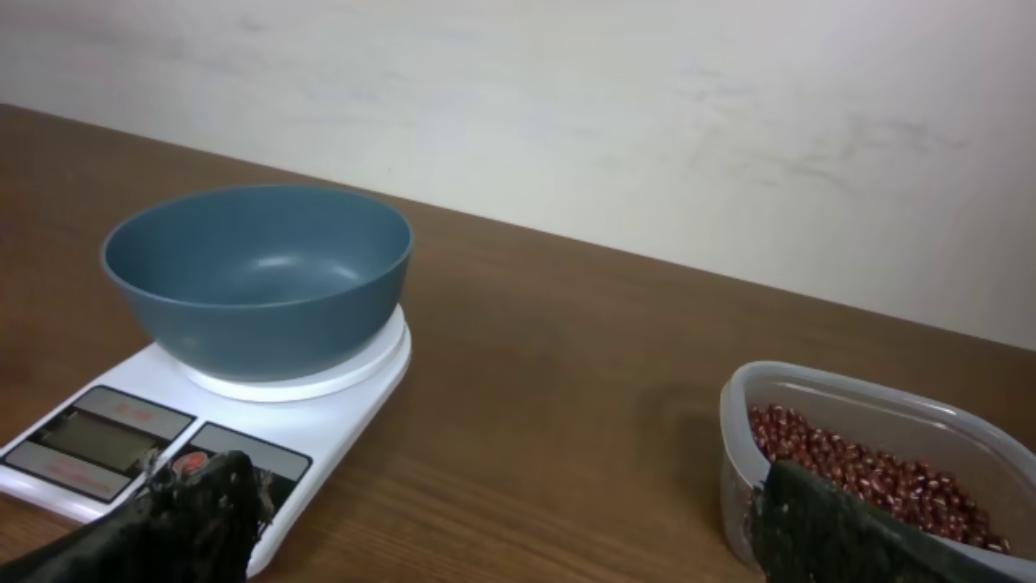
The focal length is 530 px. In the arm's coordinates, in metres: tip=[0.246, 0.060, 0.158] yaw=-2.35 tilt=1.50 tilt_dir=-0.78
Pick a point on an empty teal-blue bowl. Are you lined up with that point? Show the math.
Empty teal-blue bowl: at (256, 277)
Where the gripper would land if lowered vertically: below the picture
Gap right in the picture: about -0.175 m
Gap up in the picture: about 0.268 m
Picture right, in the arm's axes = (cos(yaw), sin(yaw)) = (cos(-2.35), sin(-2.35)) = (-0.703, -0.711)
Picture up, in the arm's axes = (-sin(yaw), cos(yaw)) = (0.711, -0.703)
Move = gap right * picture right + gap up * picture up = -0.175 * (-0.703, -0.711) + 0.268 * (0.711, -0.703) = (0.314, -0.064) m
Goal = tip + move = (0.246, 0.060) + (0.314, -0.064) = (0.560, -0.004) m
Length of the move = sqrt(0.314^2 + (-0.064)^2) = 0.320 m
Lined up (within 0.02 m)? 0.320 >= 0.02, so no
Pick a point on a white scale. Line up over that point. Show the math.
White scale: at (178, 425)
Where the gripper would land if lowered vertically: below the picture
Gap right in the picture: about -0.167 m
Gap up in the picture: about 0.145 m
Picture right, in the arm's axes = (cos(yaw), sin(yaw)) = (cos(-2.35), sin(-2.35)) = (-0.703, -0.711)
Picture up, in the arm's axes = (-sin(yaw), cos(yaw)) = (0.711, -0.703)
Move = gap right * picture right + gap up * picture up = -0.167 * (-0.703, -0.711) + 0.145 * (0.711, -0.703) = (0.220, 0.017) m
Goal = tip + move = (0.246, 0.060) + (0.220, 0.017) = (0.466, 0.077) m
Length of the move = sqrt(0.220^2 + 0.017^2) = 0.221 m
Lined up already (within 0.02 m)? 0.221 >= 0.02, so no
